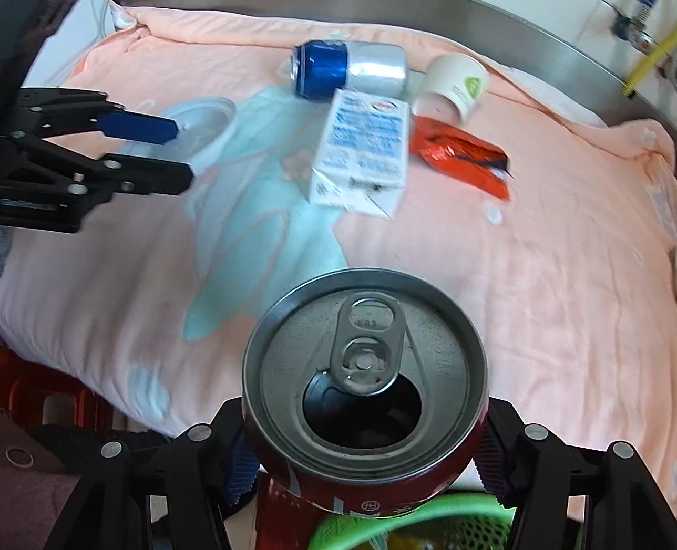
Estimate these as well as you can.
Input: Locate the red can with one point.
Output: (366, 372)
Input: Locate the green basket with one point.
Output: (345, 535)
